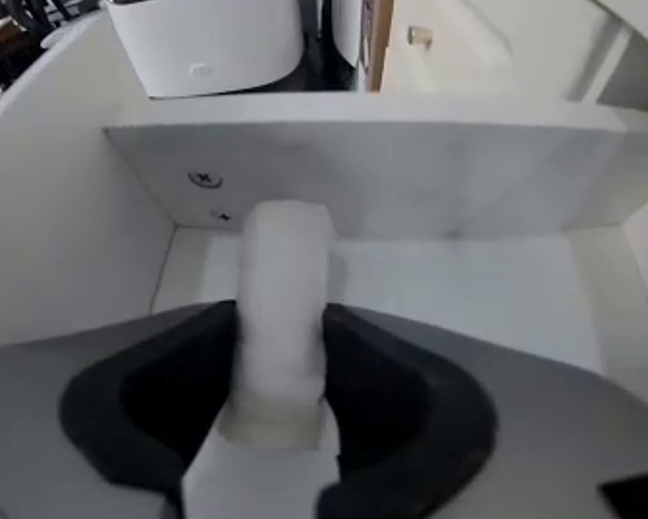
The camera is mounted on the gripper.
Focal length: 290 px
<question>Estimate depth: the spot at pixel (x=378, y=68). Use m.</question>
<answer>From where the picture was taken, the spot at pixel (x=378, y=68) is about 0.486 metres away.</answer>
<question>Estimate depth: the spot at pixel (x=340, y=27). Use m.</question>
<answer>From where the picture was taken, the spot at pixel (x=340, y=27) is about 0.784 metres away.</answer>
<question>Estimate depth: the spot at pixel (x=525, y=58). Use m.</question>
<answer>From where the picture was taken, the spot at pixel (x=525, y=58) is about 0.134 metres away.</answer>
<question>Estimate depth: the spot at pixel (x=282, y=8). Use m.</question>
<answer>From where the picture was taken, the spot at pixel (x=282, y=8) is about 0.623 metres away.</answer>
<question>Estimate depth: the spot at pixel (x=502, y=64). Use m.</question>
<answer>From where the picture was taken, the spot at pixel (x=502, y=64) is about 0.157 metres away.</answer>
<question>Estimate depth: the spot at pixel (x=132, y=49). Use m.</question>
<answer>From where the picture was taken, the spot at pixel (x=132, y=49) is about 0.610 metres away.</answer>
